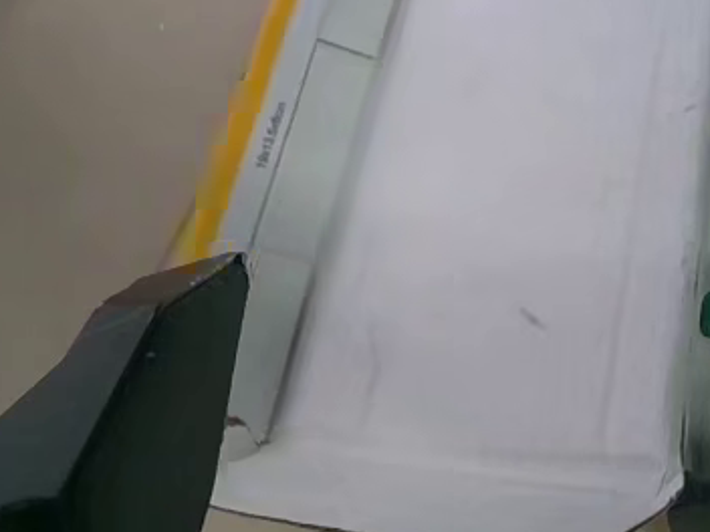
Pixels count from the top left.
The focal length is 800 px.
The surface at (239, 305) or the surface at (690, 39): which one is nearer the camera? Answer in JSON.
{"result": "surface at (239, 305)"}
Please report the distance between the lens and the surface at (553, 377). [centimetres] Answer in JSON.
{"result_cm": 14.6}
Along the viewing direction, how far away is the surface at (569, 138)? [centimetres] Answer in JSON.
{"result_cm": 16.7}
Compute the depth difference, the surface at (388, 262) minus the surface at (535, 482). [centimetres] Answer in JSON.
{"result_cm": 6.1}
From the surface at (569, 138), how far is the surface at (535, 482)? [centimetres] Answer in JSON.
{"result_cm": 7.3}
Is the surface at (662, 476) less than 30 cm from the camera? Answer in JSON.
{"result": true}
